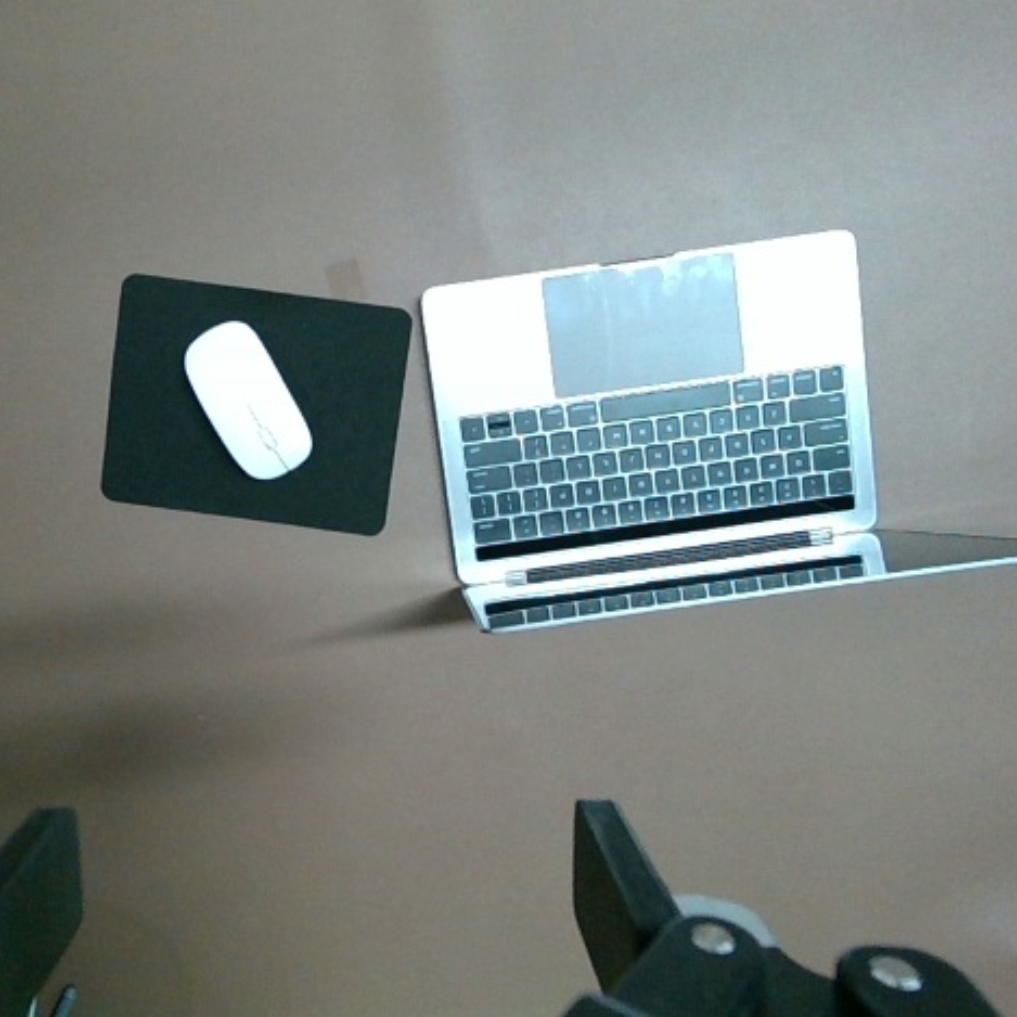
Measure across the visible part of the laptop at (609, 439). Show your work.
True size ≈ 30.0 cm
Endpoints: (442, 463), (865, 404)
Size in the image = √((865 - 442)² + (463 - 404)²) = 427 px
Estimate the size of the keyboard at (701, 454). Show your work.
True size ≈ 27.2 cm
Endpoints: (466, 488), (848, 434)
Size in the image = √((848 - 466)² + (488 - 434)²) = 386 px
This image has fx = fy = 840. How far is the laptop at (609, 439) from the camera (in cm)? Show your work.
Distance = focal length · true size / size in the image = 840 · 30.0 / 427 = 59.0 cm
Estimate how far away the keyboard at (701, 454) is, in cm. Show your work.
Distance = focal length · true size / size in the image = 840 · 27.2 / 386 = 59.2 cm
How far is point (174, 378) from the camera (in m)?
0.597
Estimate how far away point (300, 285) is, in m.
0.589
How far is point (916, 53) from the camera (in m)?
0.567
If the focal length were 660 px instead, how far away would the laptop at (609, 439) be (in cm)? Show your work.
Distance = focal length · true size / size in the image = 660 · 30.0 / 427 = 46.4 cm
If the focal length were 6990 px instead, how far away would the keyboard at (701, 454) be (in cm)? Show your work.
Distance = focal length · true size / size in the image = 6990 · 27.2 / 386 = 492.6 cm
